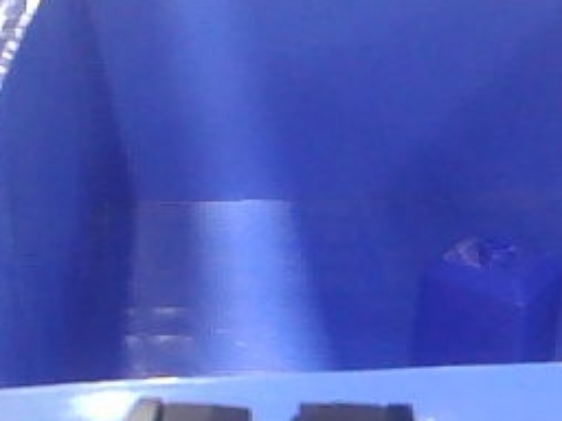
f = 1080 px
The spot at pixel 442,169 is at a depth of 26.3 inches.
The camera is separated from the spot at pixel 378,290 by 22.5 inches.
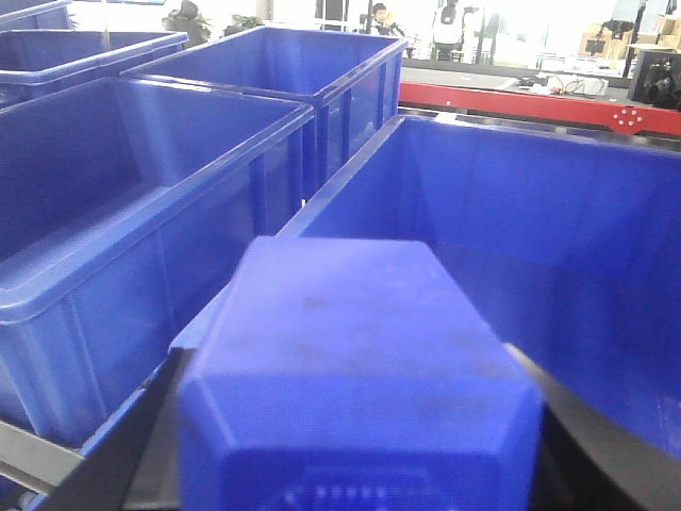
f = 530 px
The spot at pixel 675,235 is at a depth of 22.2 inches.
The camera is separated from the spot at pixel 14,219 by 26.9 inches.
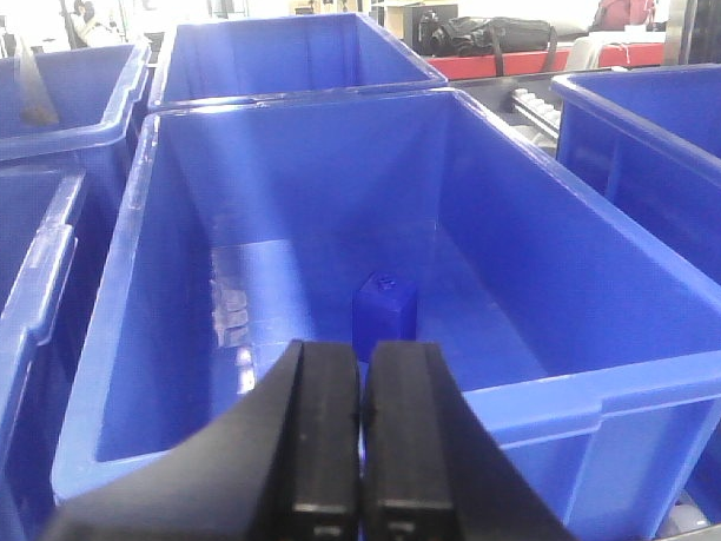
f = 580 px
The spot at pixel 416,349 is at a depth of 4.7 inches.
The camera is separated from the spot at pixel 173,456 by 3.1 inches.
